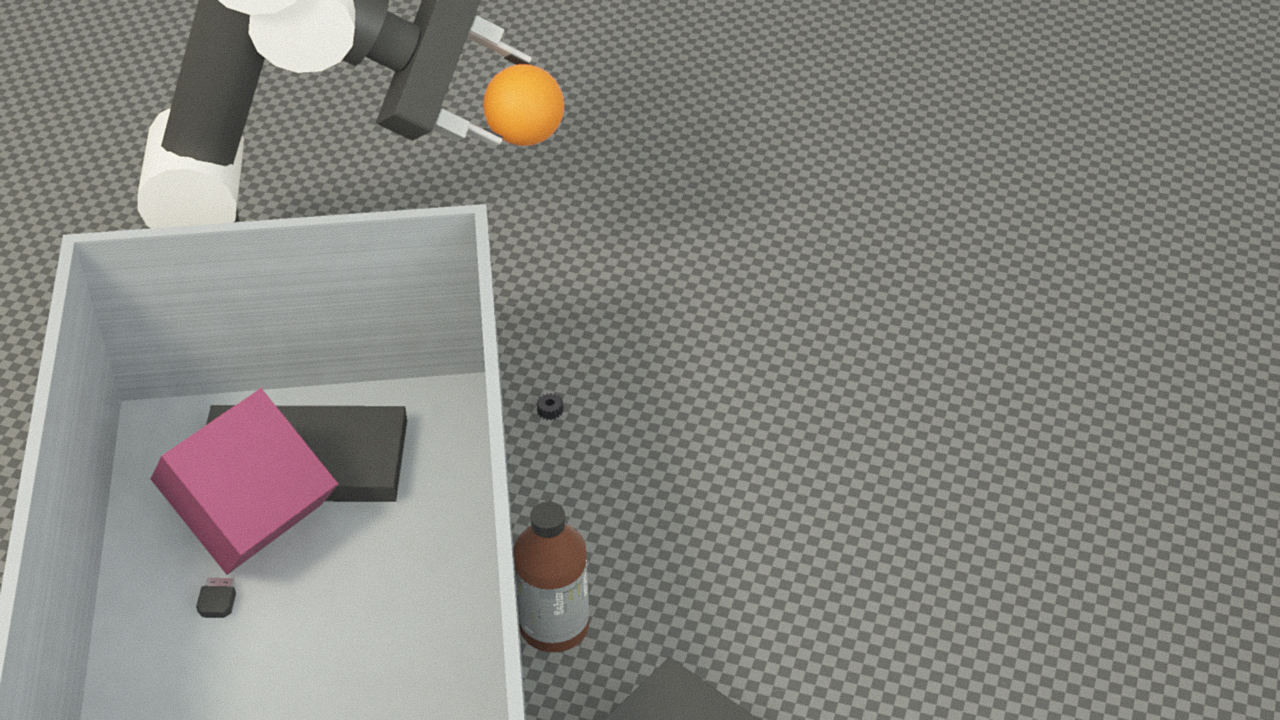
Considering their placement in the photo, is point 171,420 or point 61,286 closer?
point 61,286

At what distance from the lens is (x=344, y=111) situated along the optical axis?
222.4 cm

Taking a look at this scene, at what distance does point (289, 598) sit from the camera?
66.81 inches

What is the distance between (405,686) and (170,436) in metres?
0.402

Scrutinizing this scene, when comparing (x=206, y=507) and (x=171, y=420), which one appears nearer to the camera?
(x=206, y=507)

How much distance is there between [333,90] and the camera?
2.254 meters

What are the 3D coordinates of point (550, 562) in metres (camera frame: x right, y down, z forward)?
(-0.077, 0.175, 1.576)

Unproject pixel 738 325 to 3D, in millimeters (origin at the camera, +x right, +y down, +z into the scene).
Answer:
(105, -37, 1956)

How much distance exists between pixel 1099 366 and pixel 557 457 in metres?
0.576

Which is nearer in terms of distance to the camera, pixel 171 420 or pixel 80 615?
pixel 80 615

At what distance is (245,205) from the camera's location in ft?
6.890

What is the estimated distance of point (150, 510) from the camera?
1.773 m

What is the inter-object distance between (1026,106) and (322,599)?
107.0 centimetres

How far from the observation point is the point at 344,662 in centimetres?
164.6

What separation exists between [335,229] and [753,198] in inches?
21.89

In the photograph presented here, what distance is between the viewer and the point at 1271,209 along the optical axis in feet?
6.845

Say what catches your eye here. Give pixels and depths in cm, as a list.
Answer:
- gear (550, 406): 185.5 cm
- bottle (551, 581): 158.3 cm

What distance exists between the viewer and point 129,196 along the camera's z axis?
2112mm
